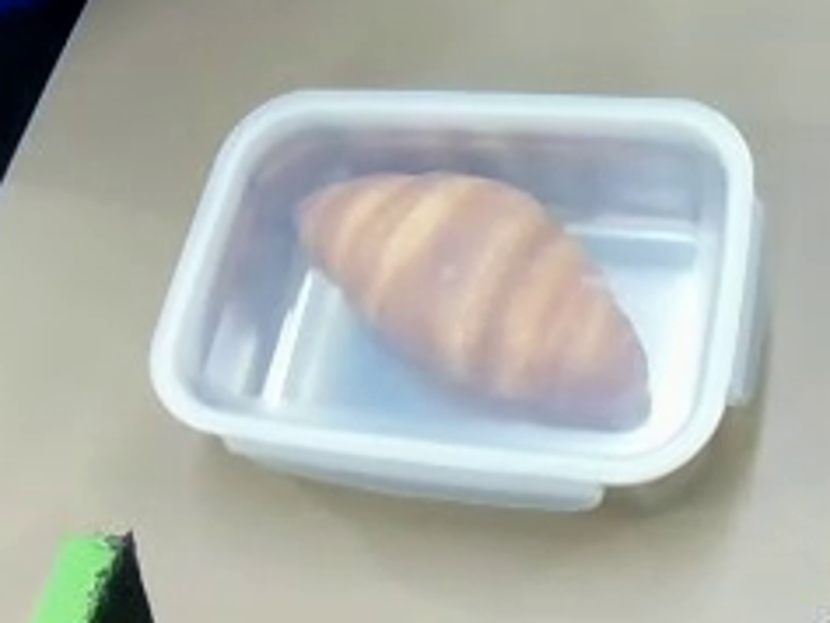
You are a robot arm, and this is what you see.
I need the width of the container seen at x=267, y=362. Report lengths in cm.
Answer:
13.6
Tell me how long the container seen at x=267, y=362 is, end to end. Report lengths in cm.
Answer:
19.3
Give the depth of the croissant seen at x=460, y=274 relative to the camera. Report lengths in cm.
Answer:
42.1
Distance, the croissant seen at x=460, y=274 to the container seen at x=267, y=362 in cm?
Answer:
8.6
